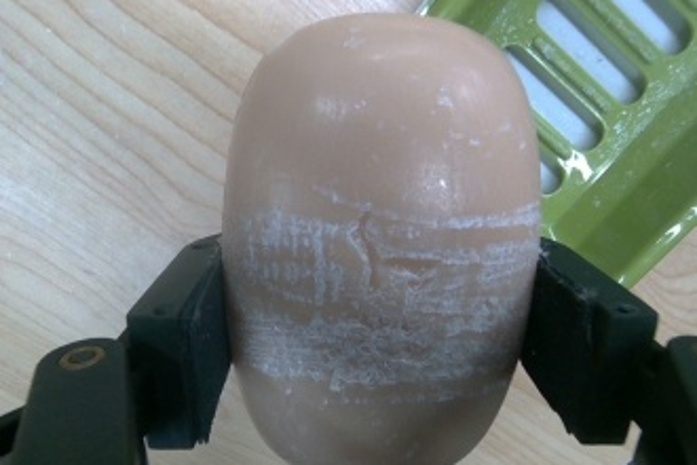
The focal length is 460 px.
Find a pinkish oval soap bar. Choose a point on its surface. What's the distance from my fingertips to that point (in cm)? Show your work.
Where the fingertips would meet: at (381, 286), depth ≈ 11.2 cm
Pinkish oval soap bar: at (381, 216), depth ≈ 6.8 cm
Ahead = object depth − fingertip depth = 6.8 − 11.2 = -4.4 cm
Right of the fingertips ≈ -0.4 cm
Down from the fingertips ≈ -1.4 cm
Distance = √(ahead² + right² + down²) = √((-4.4)² + (-0.4)² + (-1.4)²) = 4.6 cm
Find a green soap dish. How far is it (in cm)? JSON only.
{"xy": [657, 75], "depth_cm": 13.7}
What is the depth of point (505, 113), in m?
0.071
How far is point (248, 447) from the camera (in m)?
0.190
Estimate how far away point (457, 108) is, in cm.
6.7
